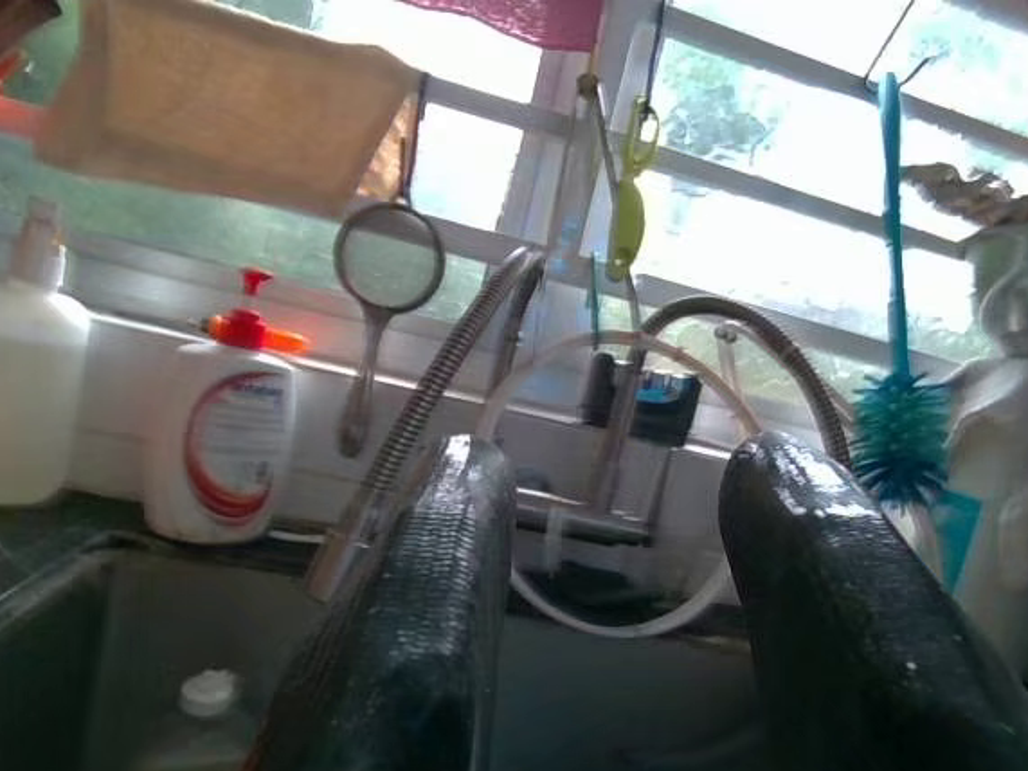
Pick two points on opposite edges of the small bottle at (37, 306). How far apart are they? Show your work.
Actual size ~ 19.7 cm
Opposite edges: (37, 199), (37, 501)
Size in the image = 501 - 199 = 302 px
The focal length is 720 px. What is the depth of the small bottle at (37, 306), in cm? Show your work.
Depth = focal length * actual size / size in the image = 720 * 19.7 / 302 = 47.0 cm
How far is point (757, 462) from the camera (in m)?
0.095
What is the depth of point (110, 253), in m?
0.572
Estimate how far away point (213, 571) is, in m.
0.476
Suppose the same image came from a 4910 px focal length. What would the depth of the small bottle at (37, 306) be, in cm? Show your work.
Depth = focal length * actual size / size in the image = 4910 * 19.7 / 302 = 320.3 cm
